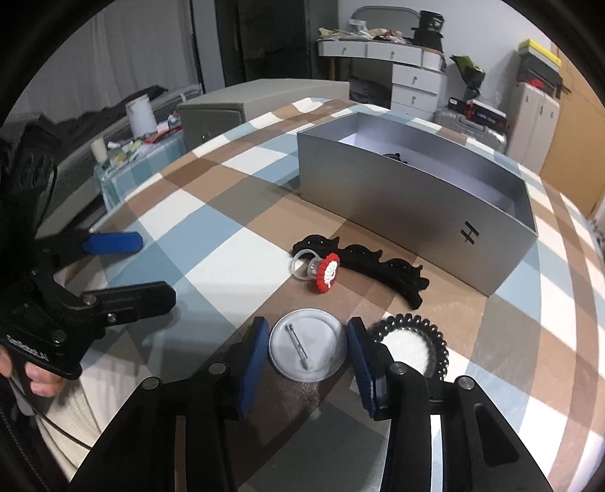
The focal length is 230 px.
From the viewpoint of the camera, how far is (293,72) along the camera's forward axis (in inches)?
59.48

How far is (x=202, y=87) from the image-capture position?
215.1 cm

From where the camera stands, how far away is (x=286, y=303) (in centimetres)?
14.0

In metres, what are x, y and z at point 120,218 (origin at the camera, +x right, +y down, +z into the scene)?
(-0.229, -0.054, 0.212)

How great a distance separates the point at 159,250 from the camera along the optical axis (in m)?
0.174

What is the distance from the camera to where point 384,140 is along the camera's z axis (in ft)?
0.678

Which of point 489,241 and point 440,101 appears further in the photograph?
point 440,101

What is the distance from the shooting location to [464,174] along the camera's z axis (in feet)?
0.563

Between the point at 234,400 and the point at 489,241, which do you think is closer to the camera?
the point at 234,400

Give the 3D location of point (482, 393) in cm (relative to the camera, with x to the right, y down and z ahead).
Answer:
(6.0, 4.5, 5.4)

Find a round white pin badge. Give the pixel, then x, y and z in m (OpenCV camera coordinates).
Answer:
(306,348), at (-0.001, 0.045, 0.117)

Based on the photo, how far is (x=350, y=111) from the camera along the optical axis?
1.340ft

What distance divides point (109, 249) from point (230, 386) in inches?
6.76

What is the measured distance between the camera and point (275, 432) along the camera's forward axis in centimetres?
9.3

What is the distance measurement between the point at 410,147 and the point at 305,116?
0.282 m

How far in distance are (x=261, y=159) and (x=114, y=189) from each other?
0.657 meters

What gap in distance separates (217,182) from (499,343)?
0.984 ft

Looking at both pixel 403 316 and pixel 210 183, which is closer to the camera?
pixel 403 316

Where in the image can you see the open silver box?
(415, 204)

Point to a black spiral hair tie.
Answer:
(410,346)
